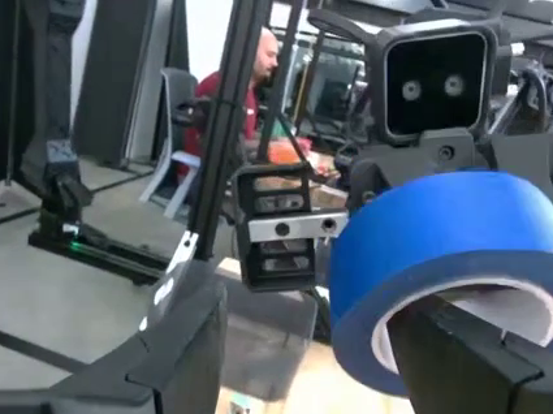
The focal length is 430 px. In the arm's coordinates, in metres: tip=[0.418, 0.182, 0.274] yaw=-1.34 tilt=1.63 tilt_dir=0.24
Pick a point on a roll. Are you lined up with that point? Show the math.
Roll: at (461, 246)
Spot straight below the gripper: (317, 302)
Offset right in the picture ≈ 0.021 m
Offset up in the picture ≈ -0.019 m (measured parallel to the ground, though from here the point appears above the landing spot)
Picture right, in the arm's axes = (cos(yaw), sin(yaw)) = (cos(-1.34), sin(-1.34)) = (0.229, -0.973)
Picture up, in the arm's axes = (-sin(yaw), cos(yaw)) = (0.973, 0.229)
Move = offset right · picture right + offset up · picture up = 0.021 · (0.229, -0.973) + (-0.019) · (0.973, 0.229) = (-0.014, -0.025) m
New position = tip + move = (0.418, 0.182) + (-0.014, -0.025) = (0.404, 0.157) m
Length of the move = √((-0.014)² + (-0.025)²) = 0.029 m
Lined up (within 0.02 m)? 0.029 ≥ 0.02, so no
